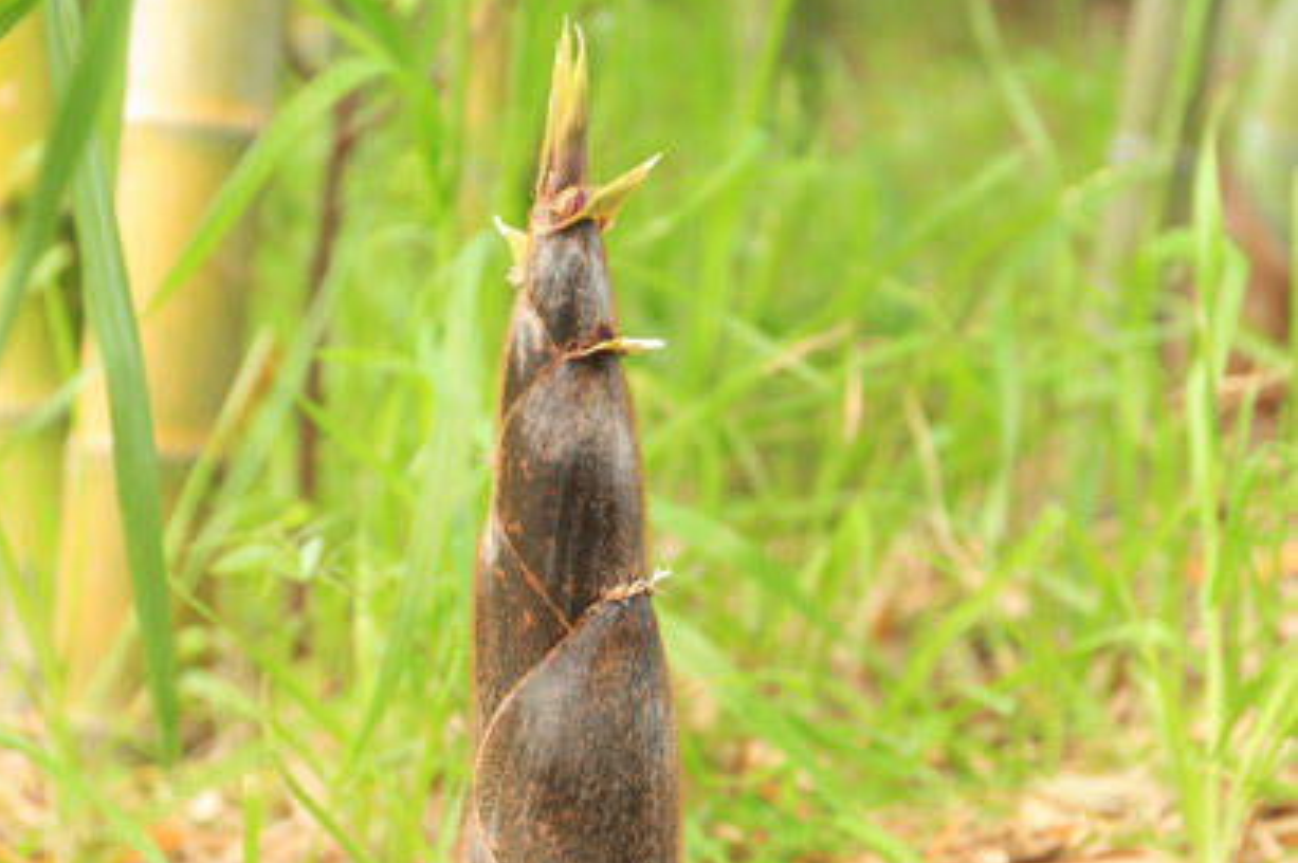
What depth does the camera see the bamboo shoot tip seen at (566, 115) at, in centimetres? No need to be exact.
78 centimetres or so.
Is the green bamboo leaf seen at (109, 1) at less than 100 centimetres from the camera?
Yes.
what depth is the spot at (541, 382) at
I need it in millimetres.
803 millimetres or so.
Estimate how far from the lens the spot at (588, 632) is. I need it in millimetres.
I'd say 806 millimetres.
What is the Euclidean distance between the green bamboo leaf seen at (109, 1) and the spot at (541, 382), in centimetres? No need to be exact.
That's roughly 17 centimetres.
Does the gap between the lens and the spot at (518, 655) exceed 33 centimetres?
Yes.
